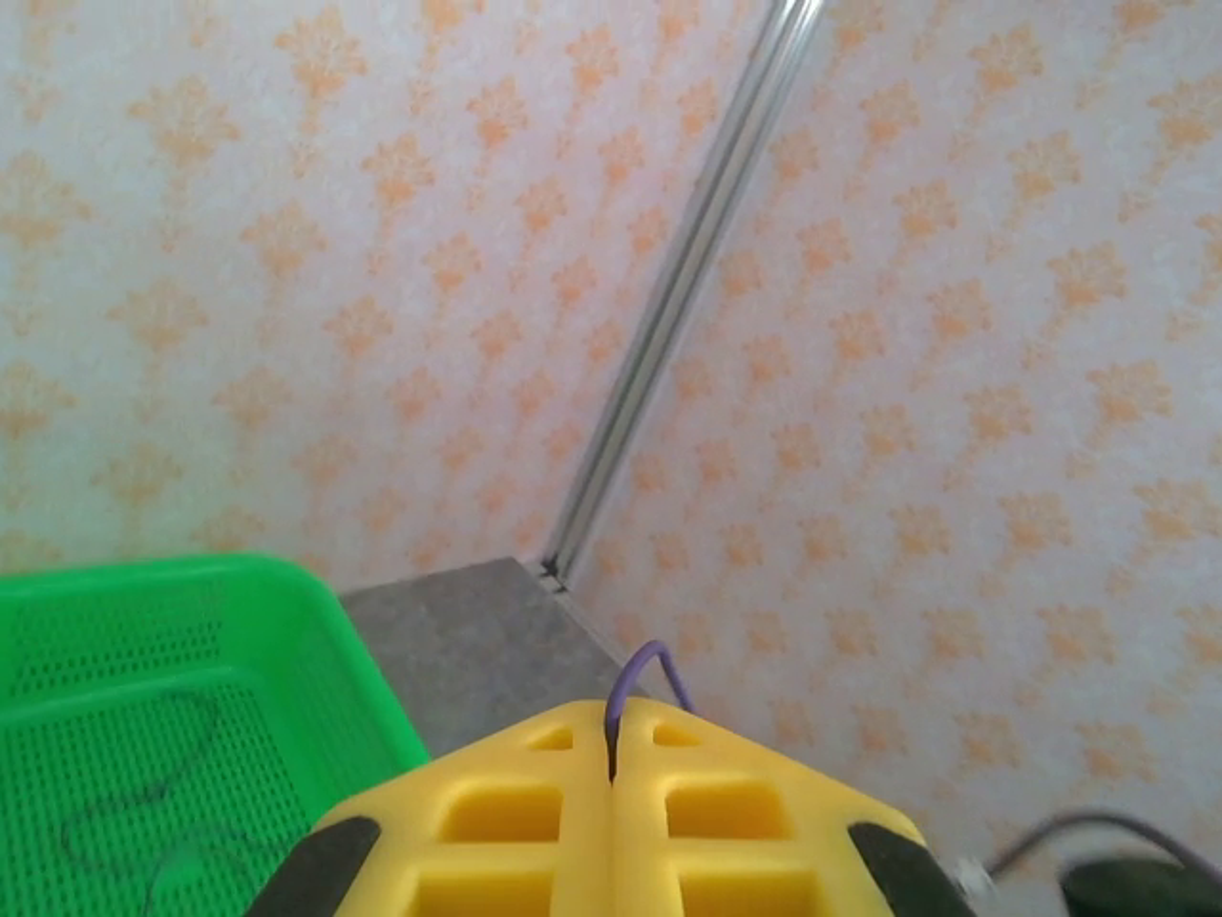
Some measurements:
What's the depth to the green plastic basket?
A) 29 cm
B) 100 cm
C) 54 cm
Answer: C)
